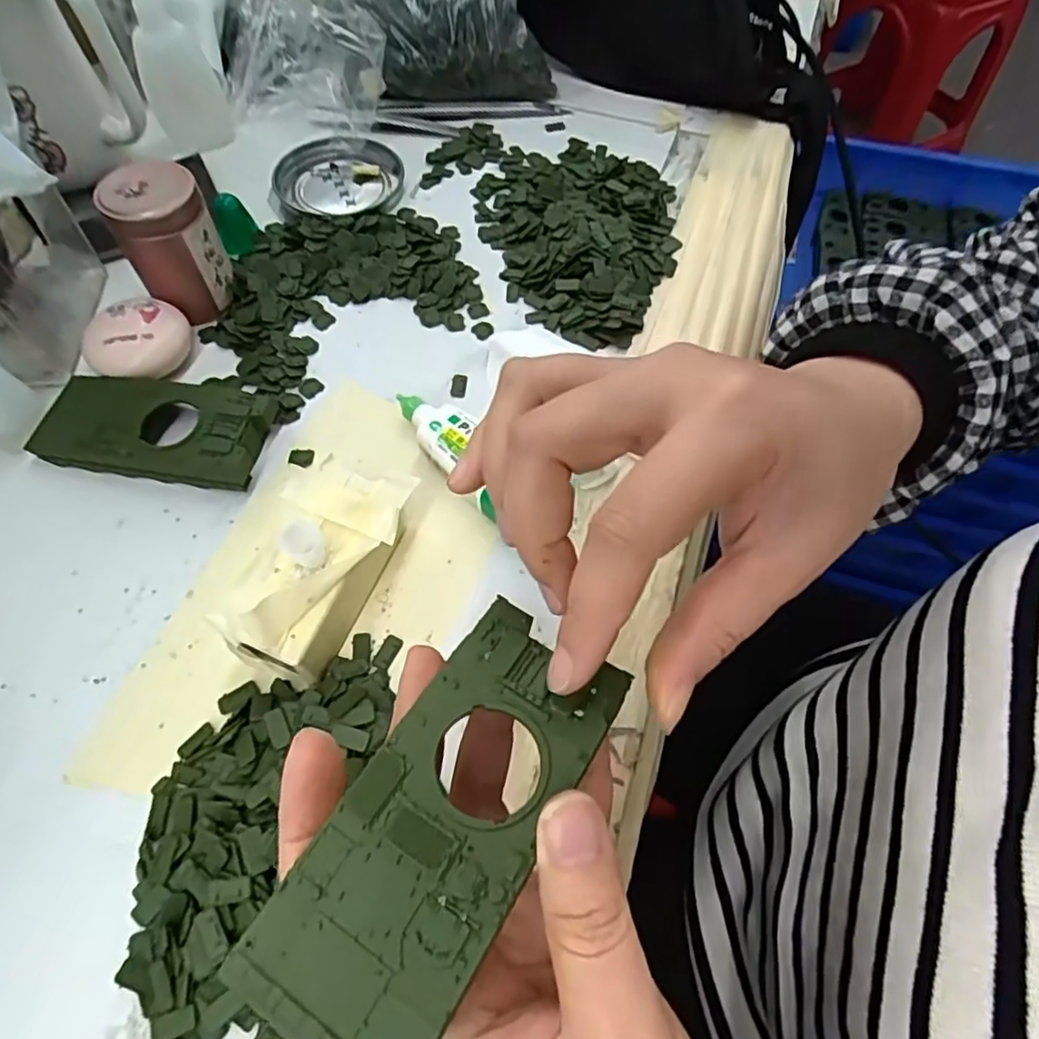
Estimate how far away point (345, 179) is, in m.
0.390
